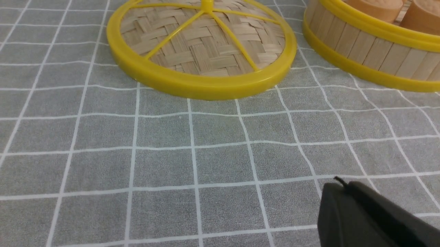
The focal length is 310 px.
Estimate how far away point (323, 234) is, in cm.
11.0
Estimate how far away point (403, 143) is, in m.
0.294
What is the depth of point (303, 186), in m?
0.245
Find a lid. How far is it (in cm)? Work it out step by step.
Pixel: (202, 44)
Endpoints: (111, 50), (296, 50)
Apparent size = 296 − 111 = 185 px
True size ≈ 20.6 cm
Depth = focal length × true size / apparent size = 310 × 20.6 / 185 = 34.5 cm
